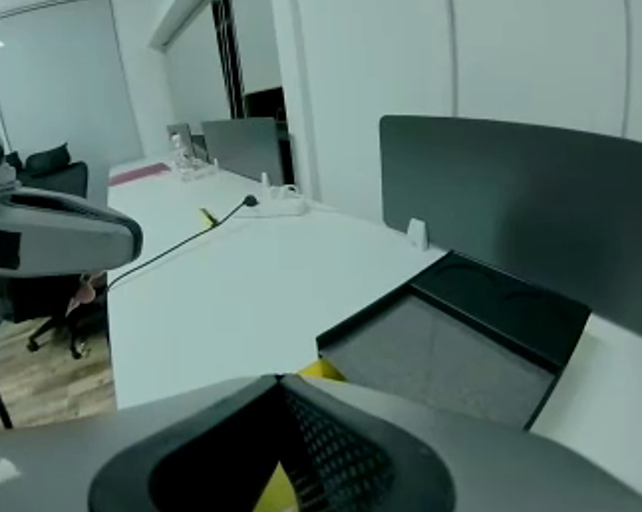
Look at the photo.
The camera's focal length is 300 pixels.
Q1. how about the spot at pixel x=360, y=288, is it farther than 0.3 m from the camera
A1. Yes.

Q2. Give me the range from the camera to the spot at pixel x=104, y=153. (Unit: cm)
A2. It's 216.5 cm away.

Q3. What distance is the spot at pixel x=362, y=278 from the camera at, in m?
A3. Around 0.528 m.

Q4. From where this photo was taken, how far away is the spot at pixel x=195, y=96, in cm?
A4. It's 187.6 cm away.

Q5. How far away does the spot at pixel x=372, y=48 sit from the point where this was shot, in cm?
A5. Its depth is about 60.5 cm.

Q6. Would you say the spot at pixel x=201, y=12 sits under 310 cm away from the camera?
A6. Yes.

